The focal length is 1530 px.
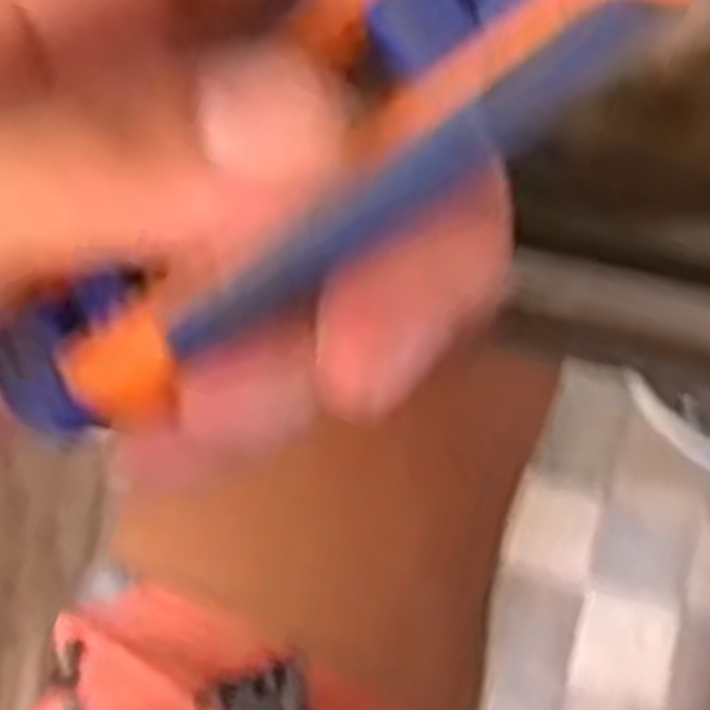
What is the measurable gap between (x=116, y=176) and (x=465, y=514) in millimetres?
421

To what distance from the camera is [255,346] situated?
219 mm

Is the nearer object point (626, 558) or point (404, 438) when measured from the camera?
point (404, 438)

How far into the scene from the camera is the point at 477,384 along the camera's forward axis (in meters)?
0.575

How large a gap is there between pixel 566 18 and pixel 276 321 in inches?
2.61

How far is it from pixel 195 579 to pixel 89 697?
0.056 meters

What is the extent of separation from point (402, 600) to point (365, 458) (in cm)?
5.8

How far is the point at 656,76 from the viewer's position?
0.424 metres

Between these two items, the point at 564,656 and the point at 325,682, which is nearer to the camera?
the point at 325,682

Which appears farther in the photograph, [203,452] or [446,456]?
[446,456]

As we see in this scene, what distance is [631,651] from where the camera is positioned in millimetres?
1102

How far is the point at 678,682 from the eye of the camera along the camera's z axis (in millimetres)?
1090

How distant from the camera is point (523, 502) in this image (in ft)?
3.701

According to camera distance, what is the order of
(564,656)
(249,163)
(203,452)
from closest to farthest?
(249,163) → (203,452) → (564,656)

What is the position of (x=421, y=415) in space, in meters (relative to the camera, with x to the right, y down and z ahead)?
(0.025, 0.022, 0.569)

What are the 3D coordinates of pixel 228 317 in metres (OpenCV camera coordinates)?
(-0.017, -0.005, 0.216)

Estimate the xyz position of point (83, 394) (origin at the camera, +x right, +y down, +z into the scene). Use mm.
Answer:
(-41, 6, 237)

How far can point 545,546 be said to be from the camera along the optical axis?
3.690 feet

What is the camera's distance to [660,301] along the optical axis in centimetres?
38.8

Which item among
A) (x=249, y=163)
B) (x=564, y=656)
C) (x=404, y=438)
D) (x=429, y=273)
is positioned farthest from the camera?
(x=564, y=656)

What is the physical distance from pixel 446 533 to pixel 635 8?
429 millimetres

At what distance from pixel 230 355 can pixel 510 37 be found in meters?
0.068

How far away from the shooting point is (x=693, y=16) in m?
0.426
